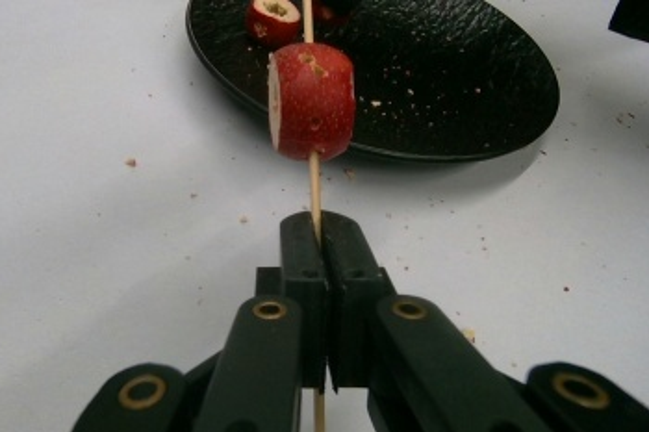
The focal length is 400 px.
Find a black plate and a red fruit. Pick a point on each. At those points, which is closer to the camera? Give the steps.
Black plate: pixel (455, 80), depth ≈ 23.2 cm
Red fruit: pixel (310, 69), depth ≈ 9.3 cm
Comparison: 9.3 < 23.2
Closer: red fruit
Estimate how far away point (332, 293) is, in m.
0.082
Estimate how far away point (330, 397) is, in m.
0.120
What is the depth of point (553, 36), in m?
0.307
